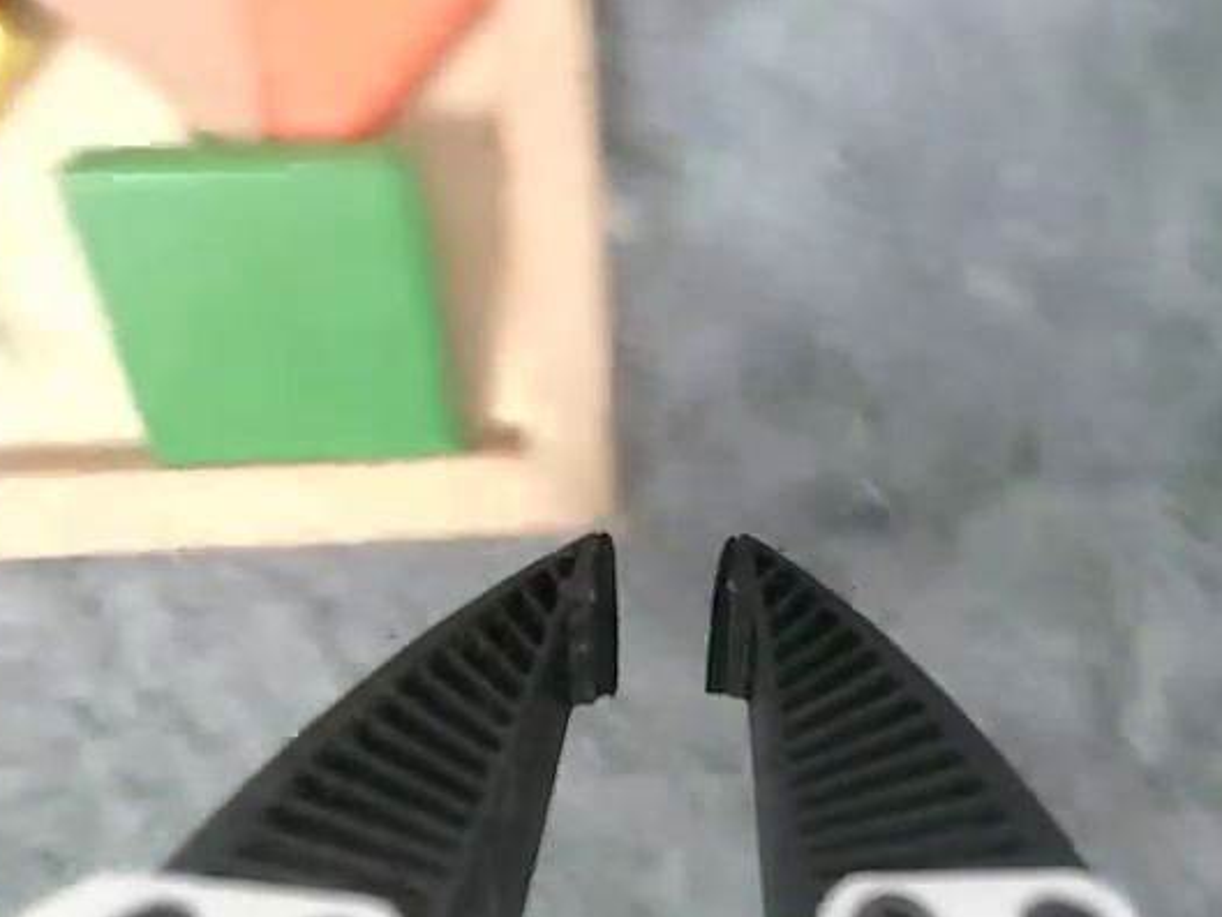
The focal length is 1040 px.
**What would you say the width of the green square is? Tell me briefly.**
Best guess: 0.038m.

